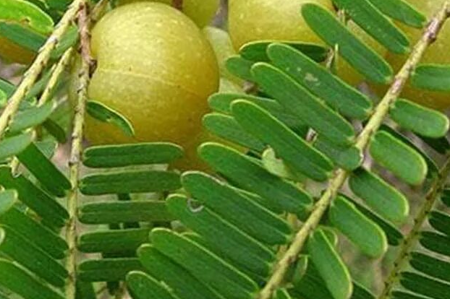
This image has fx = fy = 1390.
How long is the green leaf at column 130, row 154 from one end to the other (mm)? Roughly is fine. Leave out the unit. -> 16
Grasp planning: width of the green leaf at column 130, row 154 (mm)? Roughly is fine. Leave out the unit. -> 3
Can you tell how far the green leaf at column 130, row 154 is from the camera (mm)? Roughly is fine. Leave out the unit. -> 223
